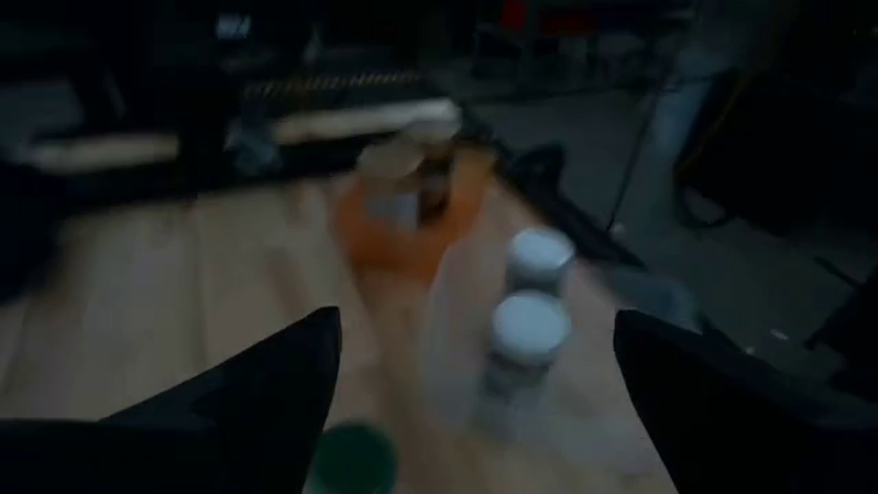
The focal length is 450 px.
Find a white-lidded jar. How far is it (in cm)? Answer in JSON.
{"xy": [541, 254], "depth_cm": 32.7}
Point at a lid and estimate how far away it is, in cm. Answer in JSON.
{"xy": [531, 320], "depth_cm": 27.6}
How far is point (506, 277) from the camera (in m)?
0.345
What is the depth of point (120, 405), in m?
0.328
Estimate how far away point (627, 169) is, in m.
2.417
